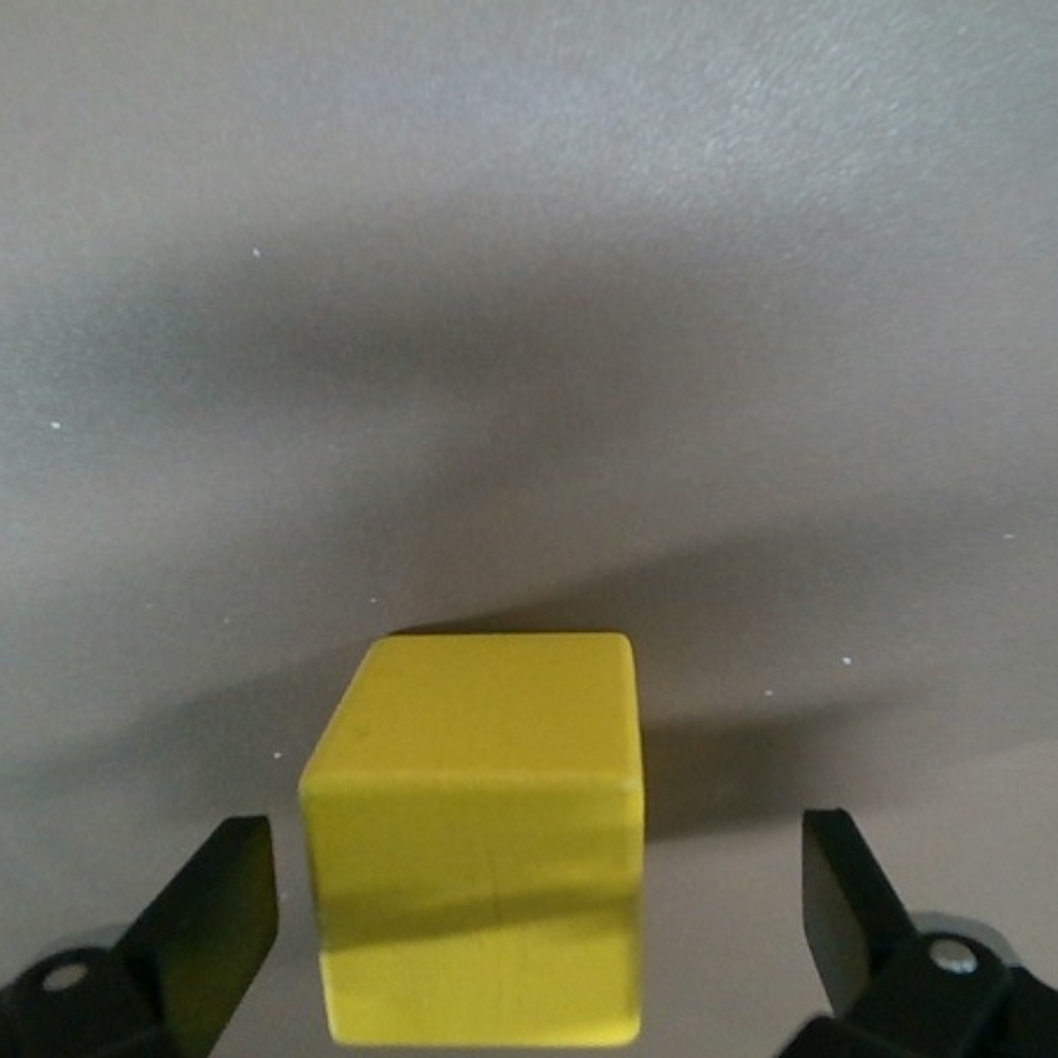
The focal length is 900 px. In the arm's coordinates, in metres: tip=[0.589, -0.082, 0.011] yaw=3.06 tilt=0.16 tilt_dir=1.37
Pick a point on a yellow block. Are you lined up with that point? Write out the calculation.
Yellow block: pixel (475, 859)
Going straight down, the gripper lands at: (539, 831)
Error right in the picture ≈ -0.007 m
Error up in the picture ≈ 0.015 m (measured parallel to the ground, though from here the point appears below the landing spot)
Picture right, in the arm's axes = (cos(yaw), sin(yaw)) = (cos(3.06), sin(3.06)) = (-0.997, 0.082)
Picture up, in the arm's axes = (-sin(yaw), cos(yaw)) = (-0.082, -0.997)
Move = error right × picture right + error up × picture up = -0.007 × (-0.997, 0.082) + 0.015 × (-0.082, -0.997) = (0.006, -0.016) m
Target = tip + move = (0.589, -0.082) + (0.006, -0.016) = (0.595, -0.098) m
Distance to move = √(0.006² + (-0.016)²) = 0.017 m
Lined up (within 0.02 m)? 0.017 < 0.02, so yes
